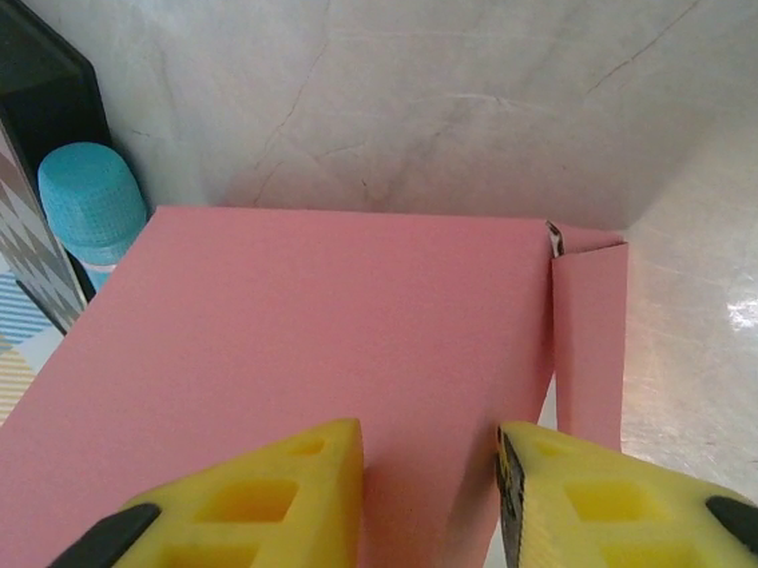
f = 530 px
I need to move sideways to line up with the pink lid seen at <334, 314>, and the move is 0.9 inches to the left.
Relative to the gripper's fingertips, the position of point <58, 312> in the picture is higher.
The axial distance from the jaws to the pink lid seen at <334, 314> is 1.7 inches.
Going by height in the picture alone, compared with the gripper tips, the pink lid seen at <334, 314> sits higher.
